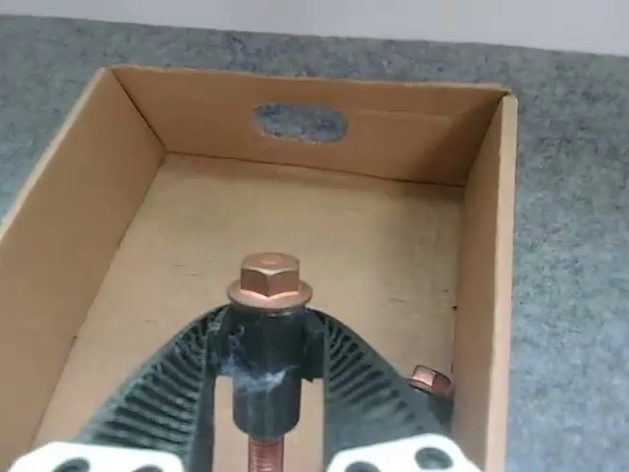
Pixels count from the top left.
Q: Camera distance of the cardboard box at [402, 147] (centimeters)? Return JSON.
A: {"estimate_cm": 24.5}
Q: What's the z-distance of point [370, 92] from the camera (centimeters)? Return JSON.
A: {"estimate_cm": 21.8}
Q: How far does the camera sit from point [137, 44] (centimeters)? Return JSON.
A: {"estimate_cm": 36.8}
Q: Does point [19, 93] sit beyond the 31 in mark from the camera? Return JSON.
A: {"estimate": false}
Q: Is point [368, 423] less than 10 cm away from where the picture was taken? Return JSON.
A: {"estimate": true}
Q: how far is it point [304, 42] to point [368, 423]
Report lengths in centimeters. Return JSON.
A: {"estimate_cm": 31.1}
